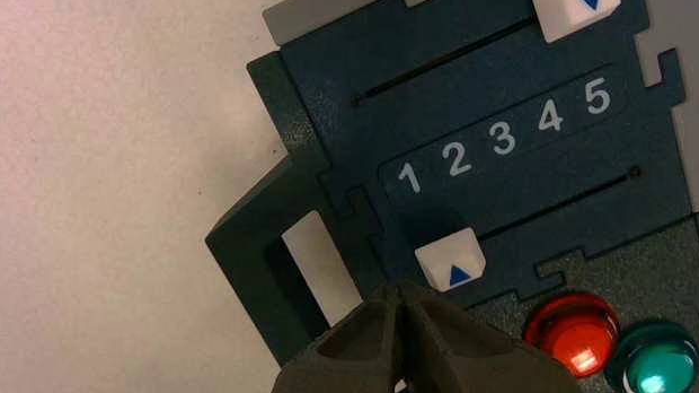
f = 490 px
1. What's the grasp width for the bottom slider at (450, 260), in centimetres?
Looks like 1.9 centimeters.
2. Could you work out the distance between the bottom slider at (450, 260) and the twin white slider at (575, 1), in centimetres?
About 7.5 centimeters apart.
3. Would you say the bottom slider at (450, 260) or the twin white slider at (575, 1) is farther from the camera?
That would be the bottom slider.
